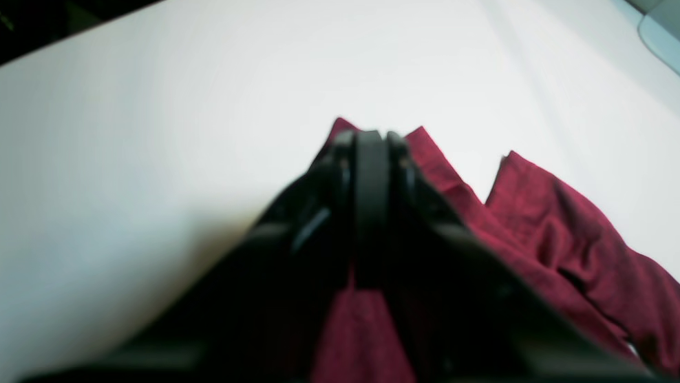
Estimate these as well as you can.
- I'm wondering how far the t-shirt at x=575, y=250 is from pixel x=133, y=27. Measure in m. Return JSON.
- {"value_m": 0.287}
- Pixel x=586, y=215 — depth in m? Return JSON.
- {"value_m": 0.225}
- Which one is closer up, the t-shirt at x=575, y=250 or pixel x=561, y=105? Return JSON.
- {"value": "t-shirt at x=575, y=250"}
- Estimate the real-world distance between pixel x=640, y=204 and pixel x=188, y=178. Measure in m. Return JSON.
- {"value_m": 0.302}
- From this vantage point, how far off is pixel x=584, y=167 in m? Return JSON.
- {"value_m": 0.262}
